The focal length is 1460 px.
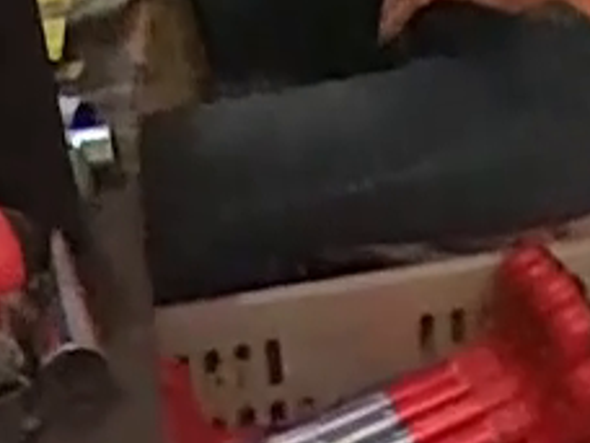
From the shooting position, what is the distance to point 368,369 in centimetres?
134.7

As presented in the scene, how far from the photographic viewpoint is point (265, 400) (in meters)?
1.310

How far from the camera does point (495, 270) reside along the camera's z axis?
1.273 m

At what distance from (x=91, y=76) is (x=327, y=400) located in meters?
0.466

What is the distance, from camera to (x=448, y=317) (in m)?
1.322

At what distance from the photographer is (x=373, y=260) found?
151.7cm

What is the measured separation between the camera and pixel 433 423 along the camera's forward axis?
124.6cm

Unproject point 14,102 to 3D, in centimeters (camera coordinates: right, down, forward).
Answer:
(-13.3, -5.7, 68.7)

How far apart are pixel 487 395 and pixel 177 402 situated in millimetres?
264

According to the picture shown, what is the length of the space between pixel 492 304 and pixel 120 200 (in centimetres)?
61.3

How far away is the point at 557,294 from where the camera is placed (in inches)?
46.86

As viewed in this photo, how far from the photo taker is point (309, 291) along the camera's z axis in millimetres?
1284

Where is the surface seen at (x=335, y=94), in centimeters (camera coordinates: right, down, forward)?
(3.2, -10.2, 118.7)

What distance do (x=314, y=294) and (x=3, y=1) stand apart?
66.2 cm

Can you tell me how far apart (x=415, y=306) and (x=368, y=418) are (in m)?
0.112

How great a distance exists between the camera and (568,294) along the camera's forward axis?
1185 mm

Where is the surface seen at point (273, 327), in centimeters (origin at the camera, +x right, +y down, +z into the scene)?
(-1.9, 9.3, 127.8)

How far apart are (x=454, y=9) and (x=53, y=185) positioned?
2.611 ft
